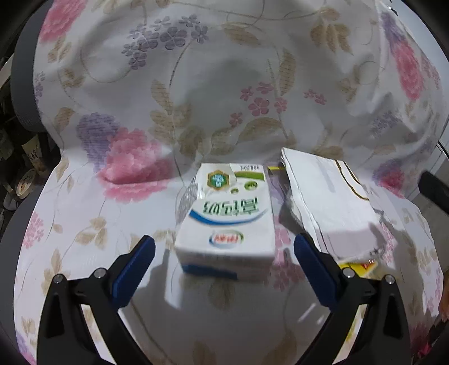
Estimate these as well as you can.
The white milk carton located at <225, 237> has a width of 0.062 m.
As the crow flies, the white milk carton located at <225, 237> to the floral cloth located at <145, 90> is 0.142 m.
